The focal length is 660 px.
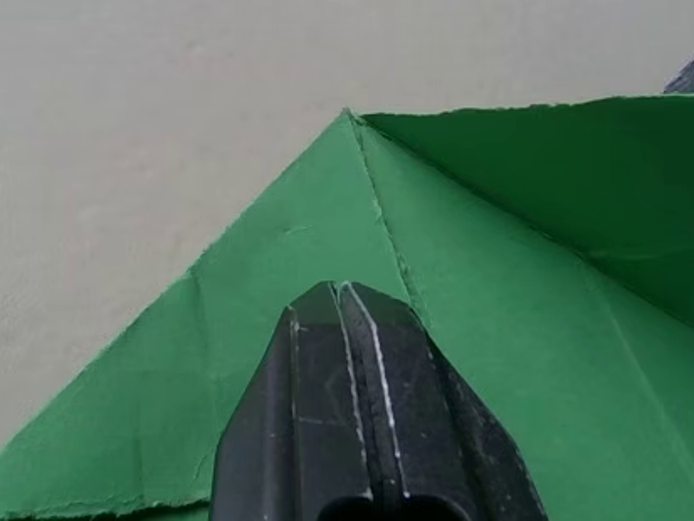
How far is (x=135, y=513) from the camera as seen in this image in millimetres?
77

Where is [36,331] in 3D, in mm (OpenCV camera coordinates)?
(-42, 10, 86)

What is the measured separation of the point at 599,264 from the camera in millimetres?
131

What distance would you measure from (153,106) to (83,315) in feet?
0.147

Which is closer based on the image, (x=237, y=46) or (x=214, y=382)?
(x=214, y=382)

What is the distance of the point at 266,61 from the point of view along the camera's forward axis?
0.134 meters

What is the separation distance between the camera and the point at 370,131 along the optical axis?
0.439 ft

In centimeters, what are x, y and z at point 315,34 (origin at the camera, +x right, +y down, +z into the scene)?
(-0.7, -5.0, 14.5)

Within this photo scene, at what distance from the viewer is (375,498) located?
0.193 ft

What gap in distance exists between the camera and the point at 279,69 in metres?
0.134

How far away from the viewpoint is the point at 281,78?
0.133 m

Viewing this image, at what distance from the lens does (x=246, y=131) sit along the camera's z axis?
12.1 centimetres

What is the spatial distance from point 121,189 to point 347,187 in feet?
0.133

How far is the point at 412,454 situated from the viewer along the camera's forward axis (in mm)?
61

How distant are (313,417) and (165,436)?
0.029m

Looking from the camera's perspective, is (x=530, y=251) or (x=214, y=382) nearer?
(x=214, y=382)

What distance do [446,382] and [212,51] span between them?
8.8 centimetres

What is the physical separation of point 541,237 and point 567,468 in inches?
1.71

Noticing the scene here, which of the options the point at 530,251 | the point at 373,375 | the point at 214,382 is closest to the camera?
the point at 373,375

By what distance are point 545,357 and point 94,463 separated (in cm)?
7.5

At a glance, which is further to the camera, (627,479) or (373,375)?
(627,479)

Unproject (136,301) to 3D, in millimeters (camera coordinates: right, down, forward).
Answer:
(-31, 6, 94)

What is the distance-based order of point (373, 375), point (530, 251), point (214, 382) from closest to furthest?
point (373, 375) → point (214, 382) → point (530, 251)
